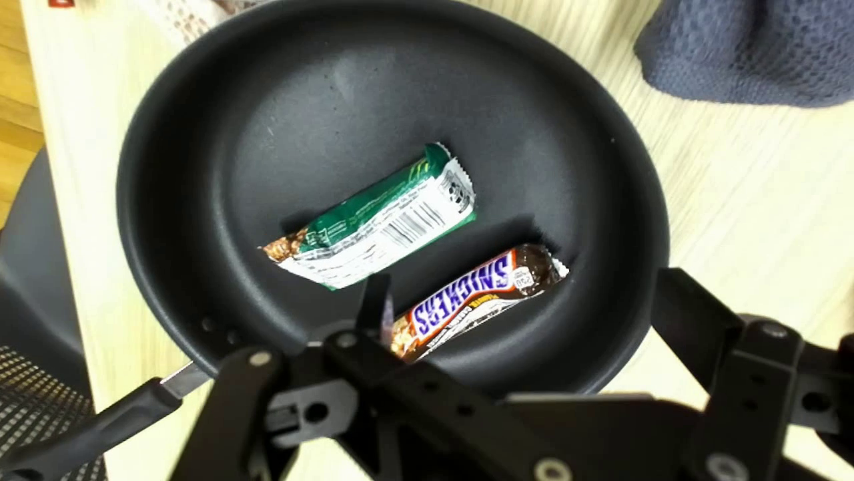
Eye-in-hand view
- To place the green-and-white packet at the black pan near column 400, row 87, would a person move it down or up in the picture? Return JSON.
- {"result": "up"}
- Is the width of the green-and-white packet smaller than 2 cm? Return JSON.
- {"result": false}
